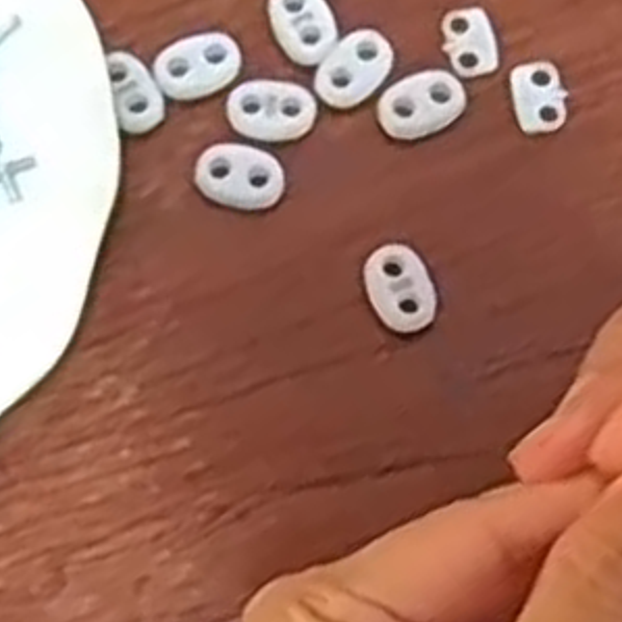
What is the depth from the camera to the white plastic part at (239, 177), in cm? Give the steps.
Edges: (193, 177), (285, 177)
Physical size parallel to the image plane ≈ 2.4 cm
Apparent size = 285 - 193 = 92 px
Focal length ≈ 1420 px
Distance from the camera = focal length × physical size / apparent size = 1420 × 2.4 / 92 = 37.0 cm
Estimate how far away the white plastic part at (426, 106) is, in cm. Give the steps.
Edges: (376, 106), (466, 106)
Physical size parallel to the image plane ≈ 2.3 cm
Apparent size = 466 - 376 = 90 px
Distance from the camera = focal length × physical size / apparent size = 1420 × 2.3 / 90 = 36.3 cm
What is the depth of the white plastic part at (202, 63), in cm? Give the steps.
Edges: (151, 68), (241, 68)
Physical size parallel to the image plane ≈ 2.3 cm
Apparent size = 241 - 151 = 90 px
Distance from the camera = focal length × physical size / apparent size = 1420 × 2.3 / 90 = 36.3 cm
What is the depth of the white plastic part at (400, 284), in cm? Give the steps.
Edges: (400, 243), (400, 337)
Physical size parallel to the image plane ≈ 2.4 cm
Apparent size = 337 - 243 = 94 px
Distance from the camera = focal length × physical size / apparent size = 1420 × 2.4 / 94 = 36.3 cm
